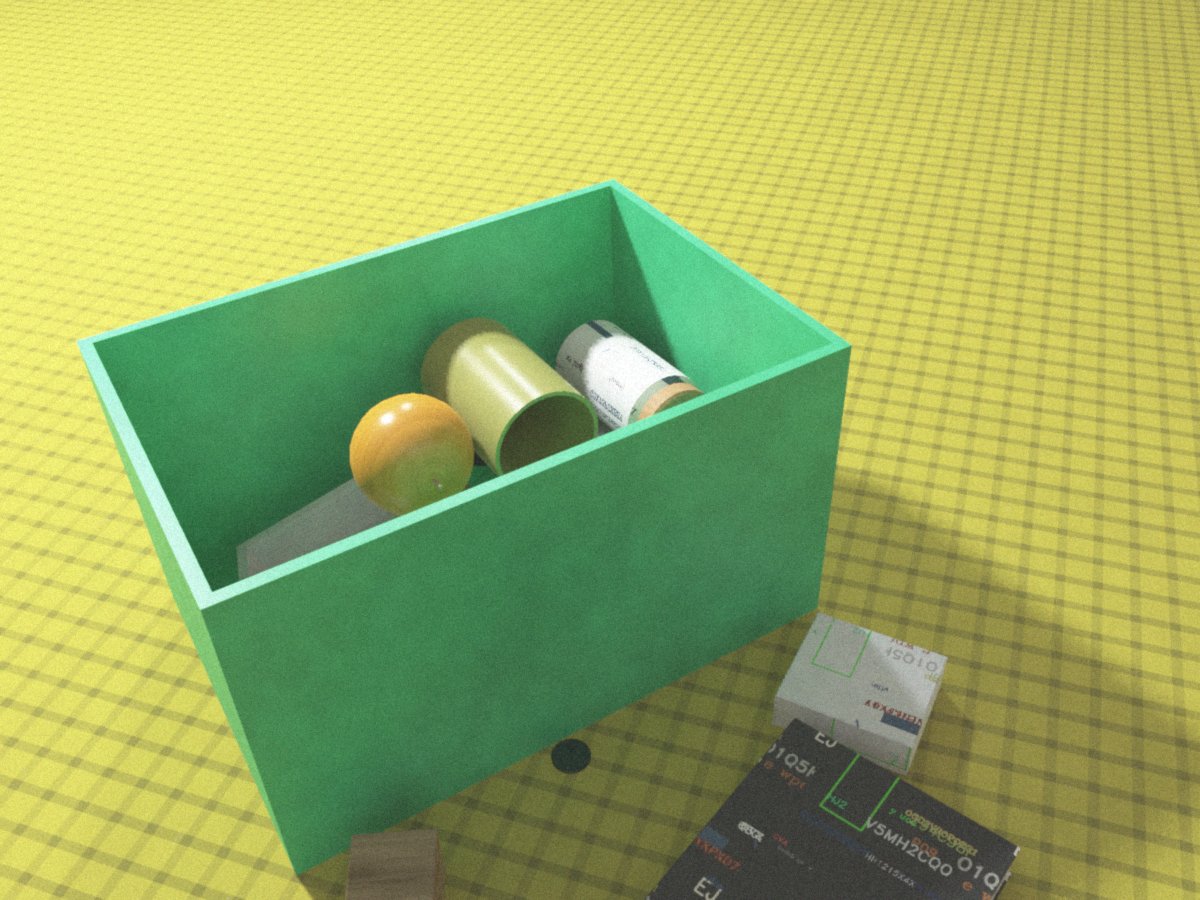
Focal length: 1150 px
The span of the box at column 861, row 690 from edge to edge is 8.7 centimeters.
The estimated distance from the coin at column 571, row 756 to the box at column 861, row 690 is 18.3 centimeters.
